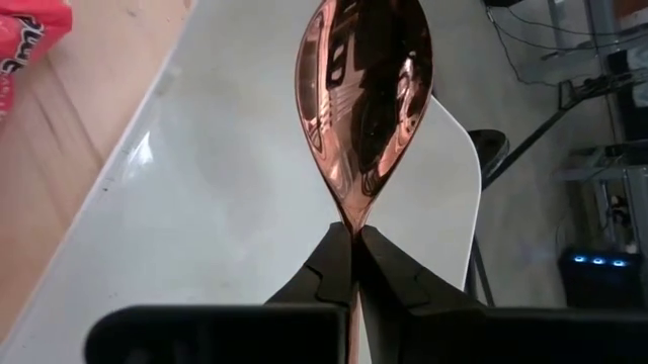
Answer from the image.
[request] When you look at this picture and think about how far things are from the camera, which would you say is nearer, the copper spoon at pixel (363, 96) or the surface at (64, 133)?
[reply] copper spoon at pixel (363, 96)
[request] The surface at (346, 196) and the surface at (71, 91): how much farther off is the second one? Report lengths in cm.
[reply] 2.9
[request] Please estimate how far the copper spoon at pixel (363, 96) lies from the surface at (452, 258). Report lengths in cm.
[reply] 9.0
